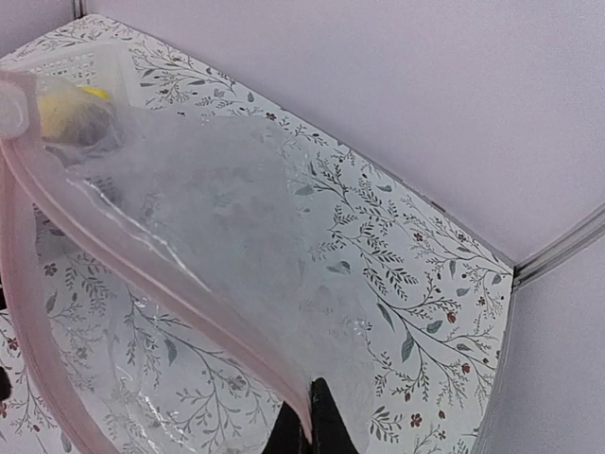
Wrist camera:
[request] The point at <327, 306> is how far from the camera? Roughly is fine.
[reply] approximately 0.36 m
[request] What's the camera's distance to the point at <353, 26>? Roughly is fine.
[reply] approximately 0.38 m
[request] Now find how far the point at <539, 412> is from the point at <327, 306>. Roughly is fine.
[reply] approximately 0.33 m
[request] Is the point at <539, 412> nearer than 0.12 m to the camera or not?
[reply] no
[request] Find the distance between the point at <426, 126> and the camera. Roughly is fine.
[reply] approximately 0.44 m
[request] Range to the point at <204, 28>? Roughly is fine.
[reply] approximately 0.50 m
